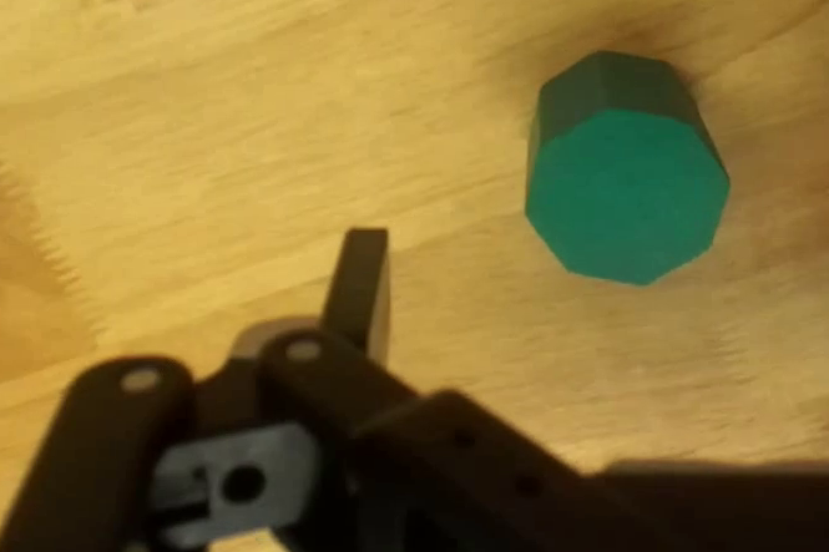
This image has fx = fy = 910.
1. I'm curious how wide the dark green block is. In inches, please.
about 1.5 inches
2. How far off is the dark green block from whoever took this picture? In inches, please.
about 7.1 inches
